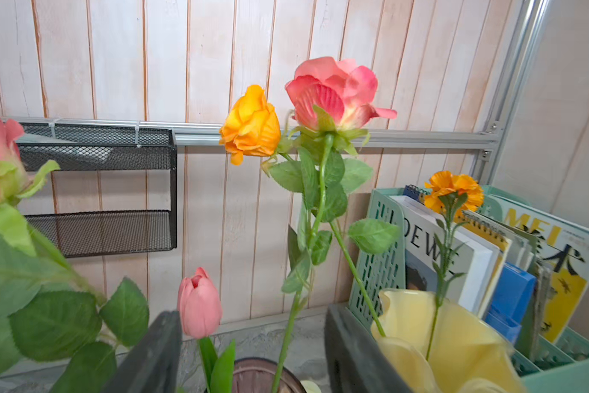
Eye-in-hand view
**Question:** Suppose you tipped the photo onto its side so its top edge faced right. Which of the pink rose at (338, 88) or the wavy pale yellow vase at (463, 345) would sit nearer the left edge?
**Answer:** the wavy pale yellow vase

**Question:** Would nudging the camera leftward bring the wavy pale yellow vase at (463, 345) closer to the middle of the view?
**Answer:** no

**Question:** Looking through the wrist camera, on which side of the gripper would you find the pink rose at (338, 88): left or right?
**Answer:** right

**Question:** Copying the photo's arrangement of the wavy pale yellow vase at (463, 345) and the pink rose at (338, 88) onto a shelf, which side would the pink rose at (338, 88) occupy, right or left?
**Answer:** left

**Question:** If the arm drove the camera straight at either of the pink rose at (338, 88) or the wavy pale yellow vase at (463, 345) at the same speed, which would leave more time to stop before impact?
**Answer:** the wavy pale yellow vase

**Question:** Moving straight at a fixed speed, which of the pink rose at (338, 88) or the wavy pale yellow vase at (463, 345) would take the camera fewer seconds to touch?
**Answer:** the pink rose

